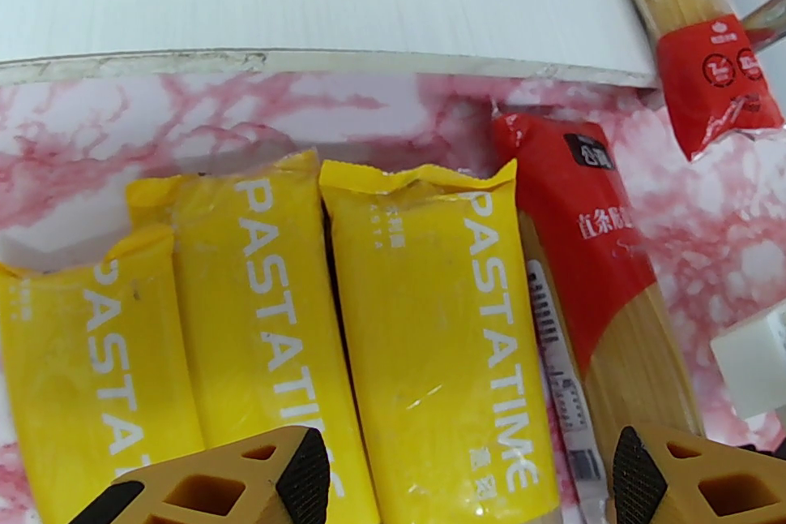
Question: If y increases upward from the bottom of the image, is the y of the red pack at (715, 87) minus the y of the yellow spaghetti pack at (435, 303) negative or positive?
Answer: positive

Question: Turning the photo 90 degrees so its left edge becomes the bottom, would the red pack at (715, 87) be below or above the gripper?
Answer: above

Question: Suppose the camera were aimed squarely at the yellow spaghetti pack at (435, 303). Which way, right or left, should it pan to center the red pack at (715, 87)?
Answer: right

